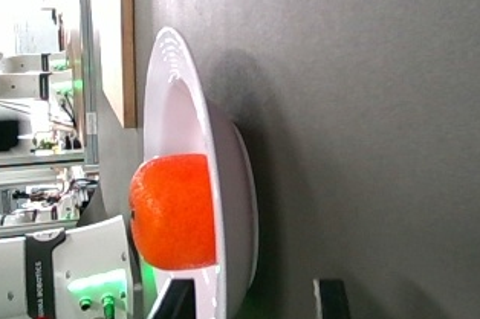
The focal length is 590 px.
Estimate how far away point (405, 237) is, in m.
0.182
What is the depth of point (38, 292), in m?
0.793
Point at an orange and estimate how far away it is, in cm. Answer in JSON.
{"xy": [171, 208], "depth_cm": 30.5}
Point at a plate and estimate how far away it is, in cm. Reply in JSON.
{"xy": [179, 107], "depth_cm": 38.5}
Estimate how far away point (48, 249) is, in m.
0.816
